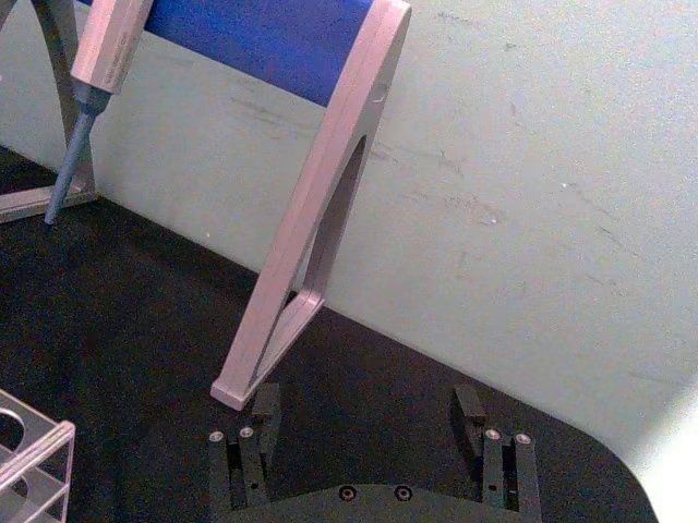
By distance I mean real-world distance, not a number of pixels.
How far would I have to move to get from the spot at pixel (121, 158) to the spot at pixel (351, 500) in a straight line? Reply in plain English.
The segment joining the spot at pixel (121, 158) and the spot at pixel (351, 500) has a length of 0.479 m.

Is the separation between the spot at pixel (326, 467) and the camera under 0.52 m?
Yes.

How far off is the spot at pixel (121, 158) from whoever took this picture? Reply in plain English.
The distance between the camera and the spot at pixel (121, 158) comes out to 0.471 m.

